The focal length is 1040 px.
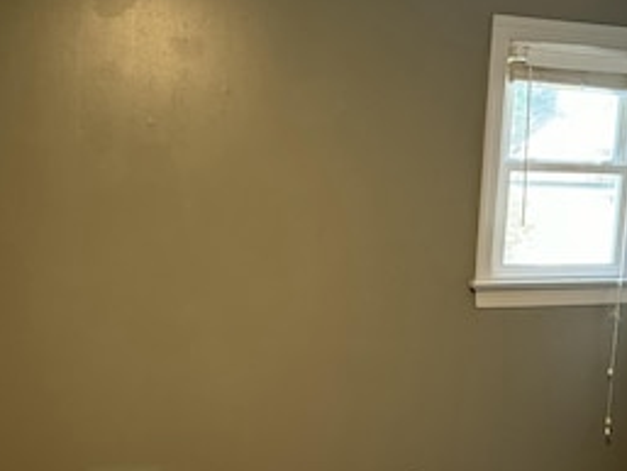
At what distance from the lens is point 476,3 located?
406 centimetres

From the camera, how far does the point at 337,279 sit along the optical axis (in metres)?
3.93

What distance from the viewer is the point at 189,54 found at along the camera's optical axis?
3.64 metres

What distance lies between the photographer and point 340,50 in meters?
3.86

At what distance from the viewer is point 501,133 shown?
13.7ft

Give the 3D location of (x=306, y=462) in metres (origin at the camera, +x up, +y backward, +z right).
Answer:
(-0.88, -3.96, -0.03)

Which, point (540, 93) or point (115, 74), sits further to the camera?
point (540, 93)

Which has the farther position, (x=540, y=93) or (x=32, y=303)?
(x=540, y=93)

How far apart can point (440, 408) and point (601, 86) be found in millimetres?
1472

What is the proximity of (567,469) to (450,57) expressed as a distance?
1.85 meters

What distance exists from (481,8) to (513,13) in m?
0.14

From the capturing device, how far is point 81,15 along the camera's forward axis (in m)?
3.49

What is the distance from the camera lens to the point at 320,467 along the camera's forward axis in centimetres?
398

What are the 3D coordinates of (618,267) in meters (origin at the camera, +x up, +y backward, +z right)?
(-0.14, -4.48, 1.32)

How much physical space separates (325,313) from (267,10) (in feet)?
3.60

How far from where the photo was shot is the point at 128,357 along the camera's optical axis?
11.9 feet

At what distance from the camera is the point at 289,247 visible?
151 inches

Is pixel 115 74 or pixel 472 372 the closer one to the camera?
pixel 115 74

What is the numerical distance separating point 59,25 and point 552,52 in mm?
1917

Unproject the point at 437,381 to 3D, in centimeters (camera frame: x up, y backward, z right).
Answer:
(-59, -416, 50)

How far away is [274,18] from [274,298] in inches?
38.8
